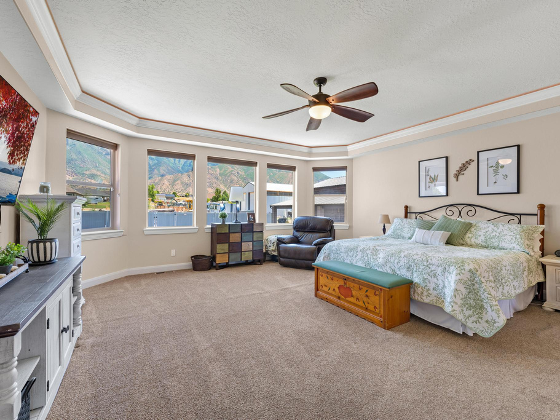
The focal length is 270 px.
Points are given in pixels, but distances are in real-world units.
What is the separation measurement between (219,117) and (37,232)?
284cm

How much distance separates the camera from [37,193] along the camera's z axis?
3.12m

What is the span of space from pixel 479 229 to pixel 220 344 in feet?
11.8

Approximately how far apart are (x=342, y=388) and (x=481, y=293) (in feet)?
5.12

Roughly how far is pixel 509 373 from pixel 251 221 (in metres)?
4.59

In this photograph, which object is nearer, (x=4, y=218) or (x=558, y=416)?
(x=558, y=416)

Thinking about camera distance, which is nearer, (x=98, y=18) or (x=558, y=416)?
(x=558, y=416)

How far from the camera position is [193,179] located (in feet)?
17.6

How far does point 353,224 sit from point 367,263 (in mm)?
2932

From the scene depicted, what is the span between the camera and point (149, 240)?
485 cm

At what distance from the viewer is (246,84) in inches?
126

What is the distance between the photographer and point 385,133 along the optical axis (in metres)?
5.19

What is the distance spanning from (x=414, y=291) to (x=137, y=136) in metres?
4.68

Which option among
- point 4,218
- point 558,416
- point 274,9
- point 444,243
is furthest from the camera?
point 444,243

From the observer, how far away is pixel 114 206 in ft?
14.8

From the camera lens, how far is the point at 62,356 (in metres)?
1.83

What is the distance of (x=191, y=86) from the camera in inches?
128

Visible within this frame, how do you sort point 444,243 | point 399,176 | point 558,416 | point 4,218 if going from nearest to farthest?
point 558,416 → point 4,218 → point 444,243 → point 399,176

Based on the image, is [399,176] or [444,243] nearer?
[444,243]

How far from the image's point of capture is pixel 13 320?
3.64 ft

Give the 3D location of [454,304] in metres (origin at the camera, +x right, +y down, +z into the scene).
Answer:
(1.56, 0.84, 2.43)

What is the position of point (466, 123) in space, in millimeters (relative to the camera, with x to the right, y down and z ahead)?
(2819, -1304, 4108)

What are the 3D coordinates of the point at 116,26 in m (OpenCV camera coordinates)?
(-1.32, -1.48, 2.19)
